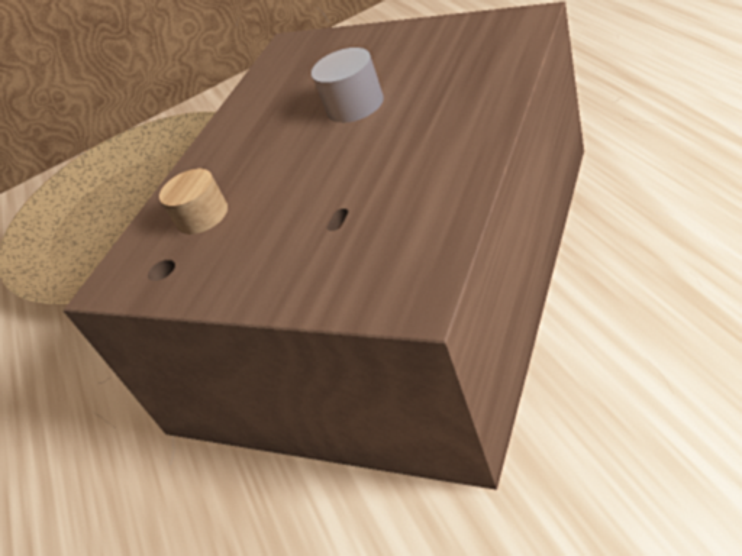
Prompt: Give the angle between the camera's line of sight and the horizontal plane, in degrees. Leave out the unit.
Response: 41

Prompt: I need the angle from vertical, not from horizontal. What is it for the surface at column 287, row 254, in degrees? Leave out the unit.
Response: 90

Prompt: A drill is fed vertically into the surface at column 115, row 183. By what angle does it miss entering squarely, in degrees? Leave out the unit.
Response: 1

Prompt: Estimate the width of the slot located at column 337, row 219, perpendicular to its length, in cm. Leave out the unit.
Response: 0.5

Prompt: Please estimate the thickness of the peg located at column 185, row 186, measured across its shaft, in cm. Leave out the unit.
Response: 1.8

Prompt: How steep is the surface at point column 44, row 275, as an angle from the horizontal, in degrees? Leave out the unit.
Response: 25

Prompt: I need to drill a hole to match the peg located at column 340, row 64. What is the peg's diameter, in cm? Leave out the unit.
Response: 2.1

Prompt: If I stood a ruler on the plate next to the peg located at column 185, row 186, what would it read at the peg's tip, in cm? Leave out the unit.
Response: 1.2

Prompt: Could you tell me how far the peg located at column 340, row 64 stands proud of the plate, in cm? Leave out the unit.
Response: 1.6

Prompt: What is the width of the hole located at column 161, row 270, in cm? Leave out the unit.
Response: 0.9

